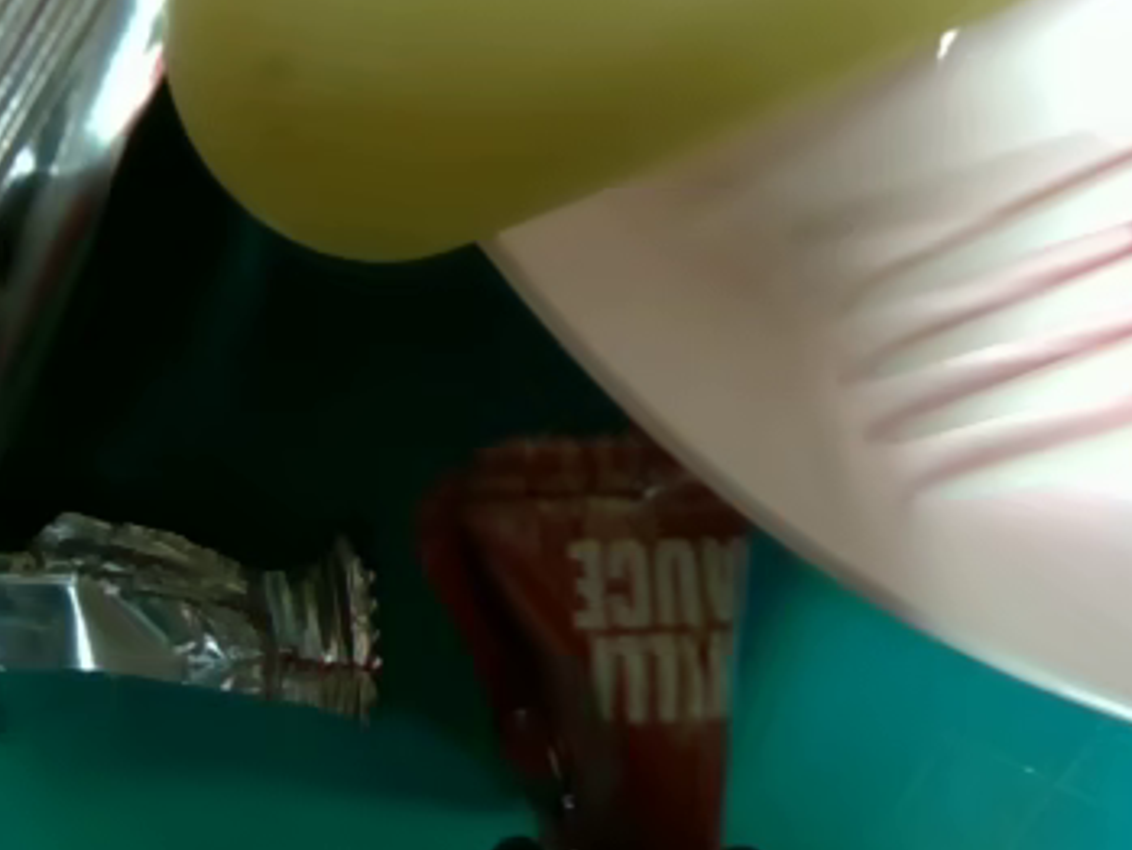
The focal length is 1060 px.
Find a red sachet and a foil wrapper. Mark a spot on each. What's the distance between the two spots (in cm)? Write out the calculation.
Red sachet: pixel (582, 533), depth ≈ 8.2 cm
Foil wrapper: pixel (115, 598), depth ≈ 9.7 cm
Offset across the image ≈ 4.4 cm
Depth offset = 9.7 − 8.2 = 1.5 cm
Distance = √(offset across the image² + depth offset²) = √(4.4² + 1.5²) = 4.6 cm
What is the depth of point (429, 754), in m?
0.105
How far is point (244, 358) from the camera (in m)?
0.094
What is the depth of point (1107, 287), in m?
0.080
